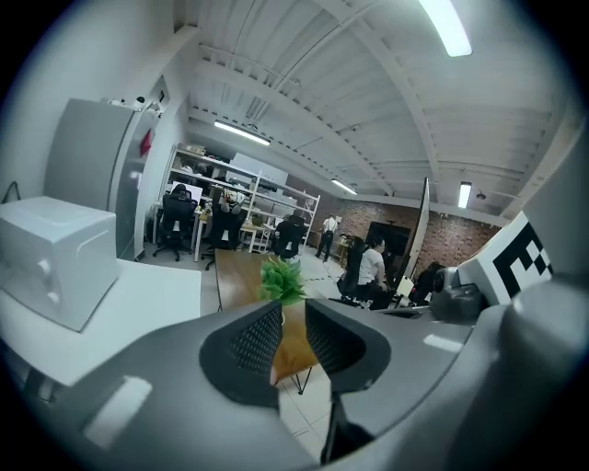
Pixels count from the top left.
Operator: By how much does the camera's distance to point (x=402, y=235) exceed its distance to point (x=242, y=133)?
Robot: 1.02 m
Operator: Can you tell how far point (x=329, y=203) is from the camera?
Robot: 5.72 m
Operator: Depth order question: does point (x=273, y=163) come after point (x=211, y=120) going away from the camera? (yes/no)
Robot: yes
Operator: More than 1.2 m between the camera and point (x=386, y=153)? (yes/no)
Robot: yes
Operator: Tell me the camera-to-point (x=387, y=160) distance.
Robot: 2.58 m
